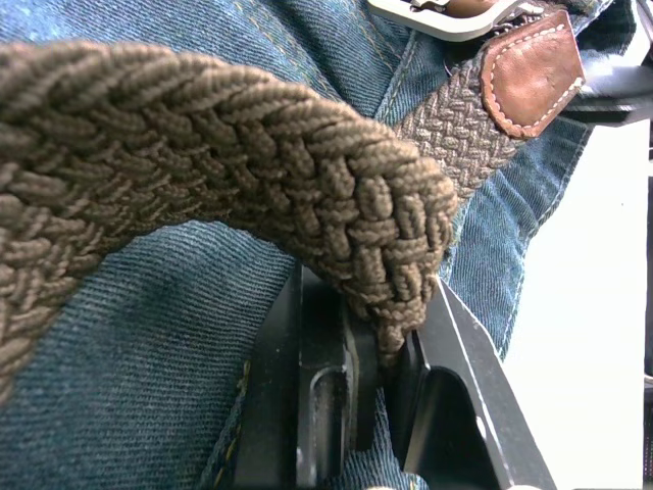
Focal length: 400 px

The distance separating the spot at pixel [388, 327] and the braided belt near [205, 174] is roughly 36 millimetres.
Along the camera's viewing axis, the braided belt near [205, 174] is 59 millimetres out.
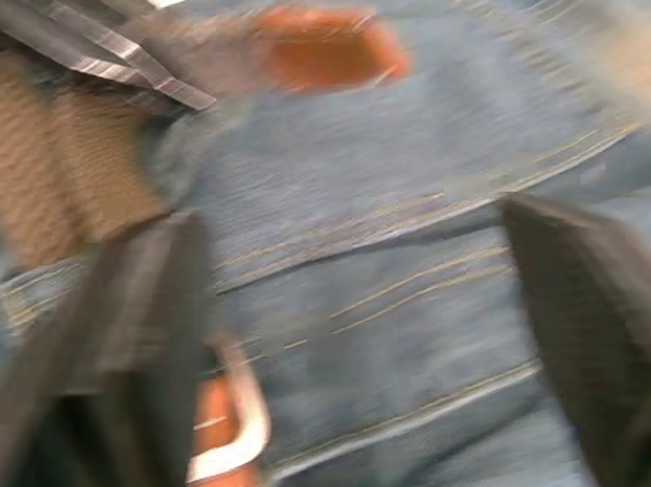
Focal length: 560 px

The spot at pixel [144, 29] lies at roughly 171 millimetres from the camera.
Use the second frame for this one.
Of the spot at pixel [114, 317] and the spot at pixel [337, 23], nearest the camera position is the spot at pixel [114, 317].
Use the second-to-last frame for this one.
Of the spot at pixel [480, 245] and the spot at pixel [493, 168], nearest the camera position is the spot at pixel [493, 168].
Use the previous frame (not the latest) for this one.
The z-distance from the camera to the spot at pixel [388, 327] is 62 millimetres.
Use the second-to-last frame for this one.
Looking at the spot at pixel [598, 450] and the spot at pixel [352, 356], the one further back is the spot at pixel [598, 450].
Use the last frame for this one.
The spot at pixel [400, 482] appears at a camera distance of 159 millimetres.
